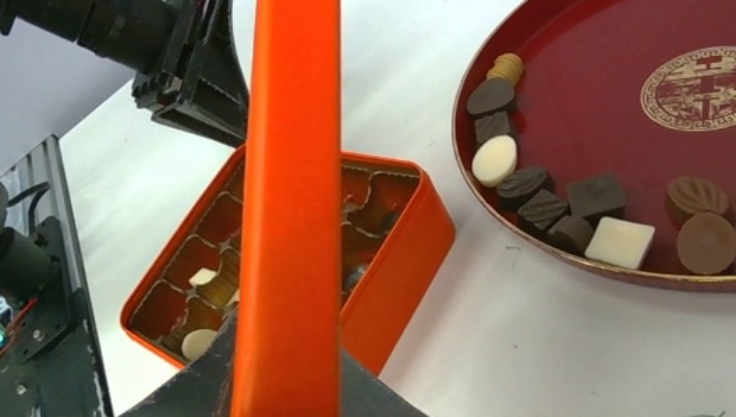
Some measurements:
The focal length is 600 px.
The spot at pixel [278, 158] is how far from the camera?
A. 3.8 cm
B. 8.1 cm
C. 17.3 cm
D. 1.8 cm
B

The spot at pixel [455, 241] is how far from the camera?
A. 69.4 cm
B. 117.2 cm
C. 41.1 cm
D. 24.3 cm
C

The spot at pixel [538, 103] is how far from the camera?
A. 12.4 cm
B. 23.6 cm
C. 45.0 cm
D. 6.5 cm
C

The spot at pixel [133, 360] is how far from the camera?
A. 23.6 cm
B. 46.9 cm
B

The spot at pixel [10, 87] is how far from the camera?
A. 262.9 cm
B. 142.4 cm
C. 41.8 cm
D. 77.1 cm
D

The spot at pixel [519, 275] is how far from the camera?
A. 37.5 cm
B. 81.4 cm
A

